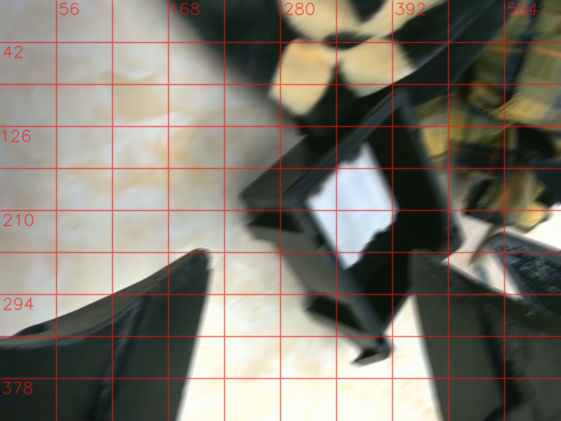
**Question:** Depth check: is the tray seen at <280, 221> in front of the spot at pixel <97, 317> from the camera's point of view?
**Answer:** Nope.

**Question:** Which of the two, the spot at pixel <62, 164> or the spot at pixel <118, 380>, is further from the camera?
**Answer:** The spot at pixel <62, 164>.

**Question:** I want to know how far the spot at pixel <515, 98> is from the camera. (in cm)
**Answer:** 29.0 cm.

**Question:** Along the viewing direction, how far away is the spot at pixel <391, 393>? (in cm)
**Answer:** 37.7 cm.

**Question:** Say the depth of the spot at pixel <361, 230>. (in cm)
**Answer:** 23.2 cm.

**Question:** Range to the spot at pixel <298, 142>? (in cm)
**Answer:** 29.6 cm.

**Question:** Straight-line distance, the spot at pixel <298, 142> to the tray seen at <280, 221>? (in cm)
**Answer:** 8.8 cm.

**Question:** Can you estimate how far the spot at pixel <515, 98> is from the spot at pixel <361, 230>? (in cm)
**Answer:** 18.2 cm.

